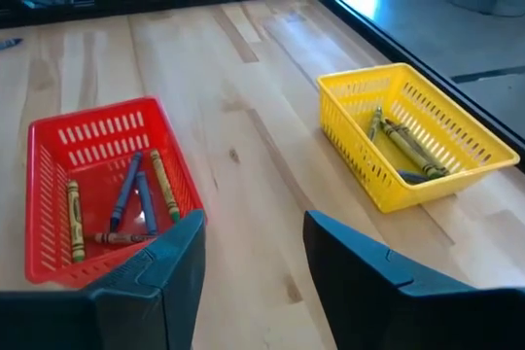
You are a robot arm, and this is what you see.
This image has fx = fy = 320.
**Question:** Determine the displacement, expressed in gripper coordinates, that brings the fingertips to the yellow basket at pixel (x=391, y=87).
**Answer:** Right 165 millimetres, up 24 millimetres and forward 265 millimetres.

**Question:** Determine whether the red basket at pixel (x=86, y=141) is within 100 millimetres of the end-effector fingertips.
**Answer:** No.

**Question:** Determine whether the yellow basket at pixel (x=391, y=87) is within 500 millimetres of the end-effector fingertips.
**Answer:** Yes.

